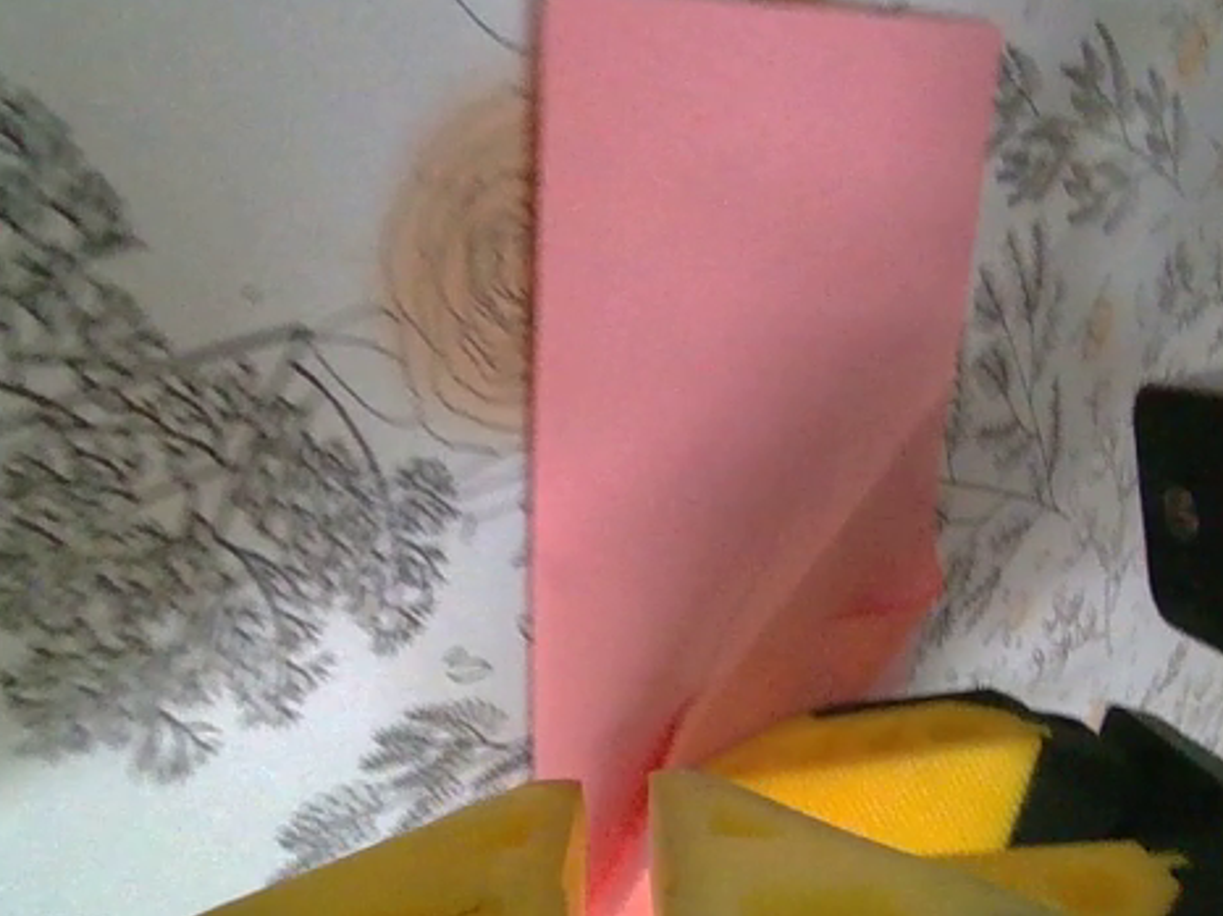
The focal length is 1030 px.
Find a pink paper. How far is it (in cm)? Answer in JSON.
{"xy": [762, 166], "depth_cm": 13.8}
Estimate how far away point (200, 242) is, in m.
0.091
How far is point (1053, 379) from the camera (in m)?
0.218
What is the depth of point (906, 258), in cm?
16.7
